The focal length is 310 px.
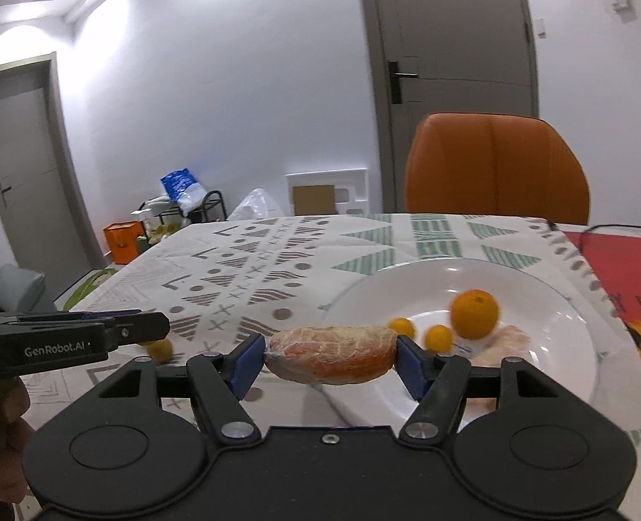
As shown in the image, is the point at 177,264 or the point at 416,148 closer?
the point at 177,264

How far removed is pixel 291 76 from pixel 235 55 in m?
0.373

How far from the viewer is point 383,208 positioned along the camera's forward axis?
171.2cm

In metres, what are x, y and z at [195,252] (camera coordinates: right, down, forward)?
(-0.200, -0.014, 0.476)

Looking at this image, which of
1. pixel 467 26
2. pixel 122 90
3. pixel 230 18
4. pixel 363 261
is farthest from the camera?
pixel 122 90

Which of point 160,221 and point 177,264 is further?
point 160,221

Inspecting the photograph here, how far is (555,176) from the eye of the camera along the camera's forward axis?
22.33 inches

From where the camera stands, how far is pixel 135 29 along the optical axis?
1447mm

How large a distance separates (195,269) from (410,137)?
1.405 meters

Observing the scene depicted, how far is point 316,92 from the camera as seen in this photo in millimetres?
1491

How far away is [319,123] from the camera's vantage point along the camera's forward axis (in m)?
1.575

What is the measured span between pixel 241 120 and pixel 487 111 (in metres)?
1.353

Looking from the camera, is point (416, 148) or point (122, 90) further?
point (122, 90)

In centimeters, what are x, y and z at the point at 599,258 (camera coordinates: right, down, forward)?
(37.9, -0.4, 30.1)

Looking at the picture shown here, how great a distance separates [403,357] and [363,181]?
161.2cm

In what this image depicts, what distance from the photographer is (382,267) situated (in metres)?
0.349

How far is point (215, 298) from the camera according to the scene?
0.334 metres

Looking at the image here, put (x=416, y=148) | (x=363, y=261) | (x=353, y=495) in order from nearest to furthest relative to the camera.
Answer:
(x=353, y=495)
(x=363, y=261)
(x=416, y=148)

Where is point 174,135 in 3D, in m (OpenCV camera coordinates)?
(-0.966, -0.823, 1.796)

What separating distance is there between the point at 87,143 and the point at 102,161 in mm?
264

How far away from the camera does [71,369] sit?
0.248 metres

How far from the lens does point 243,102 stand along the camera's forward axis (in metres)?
1.604

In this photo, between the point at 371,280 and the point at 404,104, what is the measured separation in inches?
57.22
